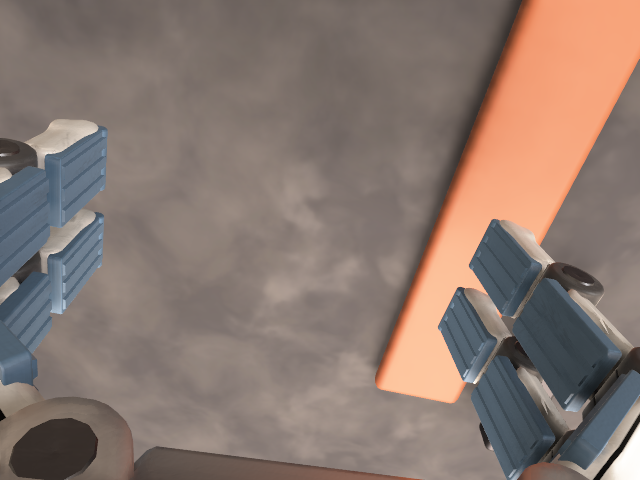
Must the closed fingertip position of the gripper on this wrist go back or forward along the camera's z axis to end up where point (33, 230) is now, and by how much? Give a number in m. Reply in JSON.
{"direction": "back", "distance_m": 0.050}

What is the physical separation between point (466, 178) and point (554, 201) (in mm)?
41

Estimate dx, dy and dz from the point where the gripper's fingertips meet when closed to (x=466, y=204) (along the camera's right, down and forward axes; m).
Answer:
(0.073, -0.016, 0.051)

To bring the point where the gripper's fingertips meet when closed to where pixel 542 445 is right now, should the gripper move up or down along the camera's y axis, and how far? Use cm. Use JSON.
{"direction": "down", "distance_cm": 5.0}

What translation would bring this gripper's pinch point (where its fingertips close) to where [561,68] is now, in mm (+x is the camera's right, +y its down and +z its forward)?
(100, -66, 23)

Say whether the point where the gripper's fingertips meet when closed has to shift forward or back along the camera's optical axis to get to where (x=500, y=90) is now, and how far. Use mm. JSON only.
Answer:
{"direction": "forward", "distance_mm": 28}

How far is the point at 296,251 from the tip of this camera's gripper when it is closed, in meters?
0.08

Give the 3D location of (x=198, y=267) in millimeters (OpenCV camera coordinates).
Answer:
(-64, 14, 237)

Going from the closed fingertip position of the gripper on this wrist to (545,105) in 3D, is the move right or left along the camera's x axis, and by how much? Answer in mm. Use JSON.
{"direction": "right", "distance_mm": 97}

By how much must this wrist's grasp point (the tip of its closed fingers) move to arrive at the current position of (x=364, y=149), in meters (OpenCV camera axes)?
(0.028, -0.041, 0.054)

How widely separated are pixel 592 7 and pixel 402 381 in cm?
19.4

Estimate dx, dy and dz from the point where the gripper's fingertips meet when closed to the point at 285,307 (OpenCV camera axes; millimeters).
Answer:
(-11, 37, 98)

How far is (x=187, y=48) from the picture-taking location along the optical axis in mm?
185

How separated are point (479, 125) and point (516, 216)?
4.6cm

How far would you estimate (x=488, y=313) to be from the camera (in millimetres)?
148

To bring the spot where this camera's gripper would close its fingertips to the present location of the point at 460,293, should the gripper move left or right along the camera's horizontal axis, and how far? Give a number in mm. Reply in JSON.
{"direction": "right", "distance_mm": 57}

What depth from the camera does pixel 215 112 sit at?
197 millimetres

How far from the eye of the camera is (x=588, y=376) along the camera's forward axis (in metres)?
0.10

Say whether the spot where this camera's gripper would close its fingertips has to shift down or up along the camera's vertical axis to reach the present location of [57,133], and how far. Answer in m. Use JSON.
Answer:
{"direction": "up", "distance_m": 0.027}

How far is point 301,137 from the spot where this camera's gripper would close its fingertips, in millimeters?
70
